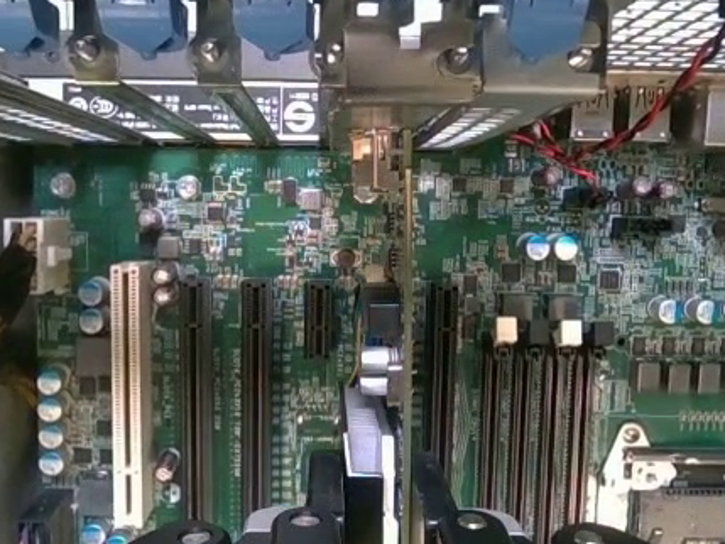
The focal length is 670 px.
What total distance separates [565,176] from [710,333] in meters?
0.074

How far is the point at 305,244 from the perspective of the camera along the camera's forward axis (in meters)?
0.221

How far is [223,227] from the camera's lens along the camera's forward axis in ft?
0.717

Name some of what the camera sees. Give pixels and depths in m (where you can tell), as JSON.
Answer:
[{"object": "green motherboard", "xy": [274, 225], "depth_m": 0.219}, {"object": "gpu", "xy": [381, 360]}]

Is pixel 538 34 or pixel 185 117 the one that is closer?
pixel 538 34

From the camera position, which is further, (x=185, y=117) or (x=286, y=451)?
(x=286, y=451)

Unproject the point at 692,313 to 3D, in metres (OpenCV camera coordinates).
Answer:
(0.109, 0.014, 0.227)

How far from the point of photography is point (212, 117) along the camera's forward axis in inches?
6.18

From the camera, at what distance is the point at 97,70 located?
10.8cm

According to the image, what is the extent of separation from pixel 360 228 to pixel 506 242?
0.160ft

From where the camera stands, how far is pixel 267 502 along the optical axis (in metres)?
0.225

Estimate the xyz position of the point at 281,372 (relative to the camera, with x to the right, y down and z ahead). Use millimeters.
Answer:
(-28, 34, 224)

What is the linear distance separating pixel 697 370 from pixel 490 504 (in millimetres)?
83

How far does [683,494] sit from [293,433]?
136 millimetres

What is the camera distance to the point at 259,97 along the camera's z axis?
0.125m

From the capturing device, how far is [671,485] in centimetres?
23.4

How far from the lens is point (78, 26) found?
10.4 cm

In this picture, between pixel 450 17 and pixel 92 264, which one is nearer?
pixel 450 17
